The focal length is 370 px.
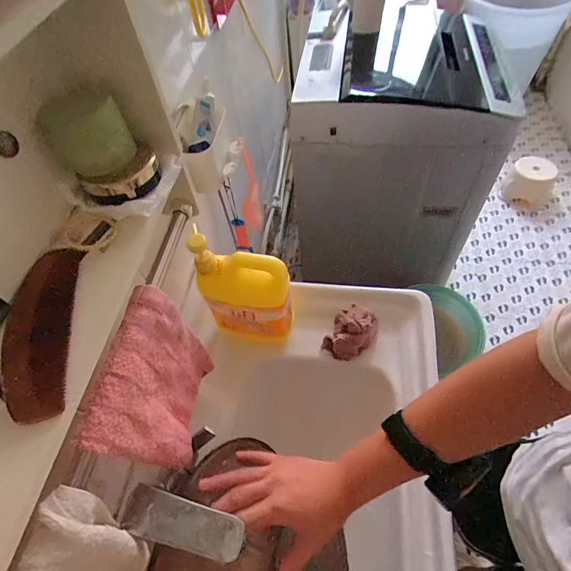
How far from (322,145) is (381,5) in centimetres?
67.3

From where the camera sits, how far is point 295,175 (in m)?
1.040

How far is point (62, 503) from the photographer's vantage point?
0.289m

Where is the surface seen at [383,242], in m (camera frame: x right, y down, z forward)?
(0.319, -0.140, 1.188)

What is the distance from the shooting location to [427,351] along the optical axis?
2.127 feet

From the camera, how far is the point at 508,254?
1495 millimetres

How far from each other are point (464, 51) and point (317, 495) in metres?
1.069

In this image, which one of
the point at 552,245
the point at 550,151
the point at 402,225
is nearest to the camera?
the point at 402,225

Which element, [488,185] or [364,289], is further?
[488,185]

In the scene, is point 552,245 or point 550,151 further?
point 550,151

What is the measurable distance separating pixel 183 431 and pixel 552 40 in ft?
6.732

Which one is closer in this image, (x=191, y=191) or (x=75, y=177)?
(x=75, y=177)

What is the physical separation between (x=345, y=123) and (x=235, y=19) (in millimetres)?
350

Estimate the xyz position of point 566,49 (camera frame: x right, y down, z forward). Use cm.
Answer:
(128.0, -107.4, 166.0)

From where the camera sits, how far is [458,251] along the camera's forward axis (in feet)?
3.925

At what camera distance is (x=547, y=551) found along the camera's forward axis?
0.433 meters

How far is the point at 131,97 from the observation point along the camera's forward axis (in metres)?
0.347

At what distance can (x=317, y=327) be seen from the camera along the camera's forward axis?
2.255ft

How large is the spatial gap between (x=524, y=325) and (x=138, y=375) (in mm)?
1426

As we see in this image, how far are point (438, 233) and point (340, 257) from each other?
1.079 feet

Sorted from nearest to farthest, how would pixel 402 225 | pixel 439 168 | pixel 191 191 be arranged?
pixel 191 191
pixel 439 168
pixel 402 225

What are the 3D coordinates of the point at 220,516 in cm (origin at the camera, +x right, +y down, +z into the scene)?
(-6.4, 22.8, 36.0)

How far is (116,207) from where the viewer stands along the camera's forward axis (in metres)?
0.358
